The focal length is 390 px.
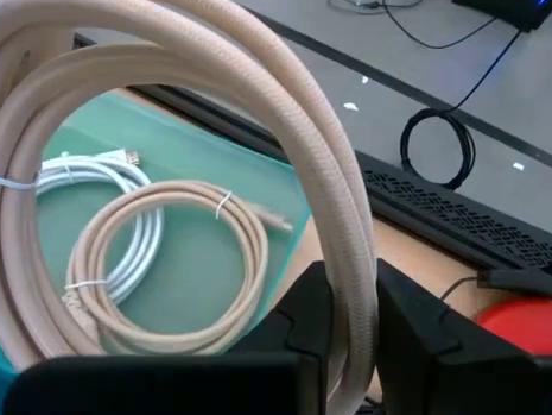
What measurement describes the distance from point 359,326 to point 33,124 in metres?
0.101

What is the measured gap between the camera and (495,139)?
4.808 feet

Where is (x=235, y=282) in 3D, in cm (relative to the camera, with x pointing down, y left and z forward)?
(5.8, 3.1, 30.3)

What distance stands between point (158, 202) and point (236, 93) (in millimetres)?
227

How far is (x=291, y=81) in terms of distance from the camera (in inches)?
3.19

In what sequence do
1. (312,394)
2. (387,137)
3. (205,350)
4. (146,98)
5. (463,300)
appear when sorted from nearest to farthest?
(312,394)
(205,350)
(463,300)
(146,98)
(387,137)

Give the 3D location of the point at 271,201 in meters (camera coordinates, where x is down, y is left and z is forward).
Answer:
(-0.005, 0.003, 0.327)

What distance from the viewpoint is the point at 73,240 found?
0.311 meters

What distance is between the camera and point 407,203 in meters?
0.332

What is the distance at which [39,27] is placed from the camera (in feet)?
0.303

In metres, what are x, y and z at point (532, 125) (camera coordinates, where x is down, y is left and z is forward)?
(-0.342, -1.070, 1.520)

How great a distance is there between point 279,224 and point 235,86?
22.7 centimetres

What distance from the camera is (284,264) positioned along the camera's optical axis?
1.001 feet

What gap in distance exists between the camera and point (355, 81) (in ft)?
5.205

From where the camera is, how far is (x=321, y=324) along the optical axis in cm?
6.8

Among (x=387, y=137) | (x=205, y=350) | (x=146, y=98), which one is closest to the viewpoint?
(x=205, y=350)

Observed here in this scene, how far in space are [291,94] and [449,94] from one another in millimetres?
1728

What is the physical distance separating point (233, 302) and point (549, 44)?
7.213ft

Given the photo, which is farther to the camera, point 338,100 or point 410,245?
point 338,100

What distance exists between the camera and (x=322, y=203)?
79mm

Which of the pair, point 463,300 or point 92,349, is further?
point 463,300

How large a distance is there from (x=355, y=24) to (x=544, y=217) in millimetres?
1152

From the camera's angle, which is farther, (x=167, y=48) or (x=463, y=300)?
(x=463, y=300)
